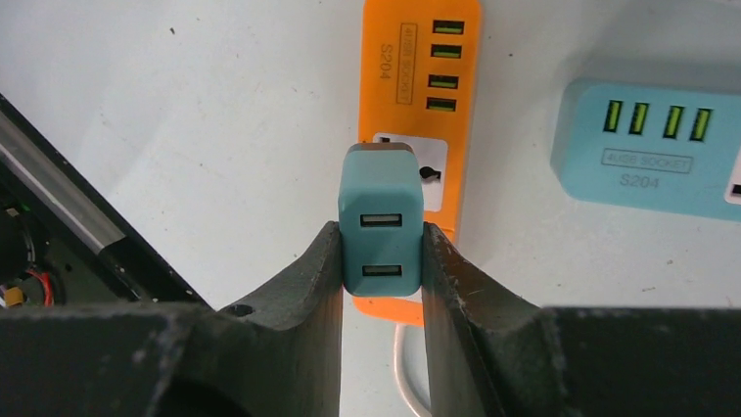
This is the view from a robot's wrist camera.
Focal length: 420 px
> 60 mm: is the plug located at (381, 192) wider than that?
No.
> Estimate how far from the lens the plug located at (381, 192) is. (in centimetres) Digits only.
12.3
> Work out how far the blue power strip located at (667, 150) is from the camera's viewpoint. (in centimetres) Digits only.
16.2
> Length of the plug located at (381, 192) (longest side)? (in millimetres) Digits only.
54
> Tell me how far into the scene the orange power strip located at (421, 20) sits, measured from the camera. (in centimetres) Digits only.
16.9
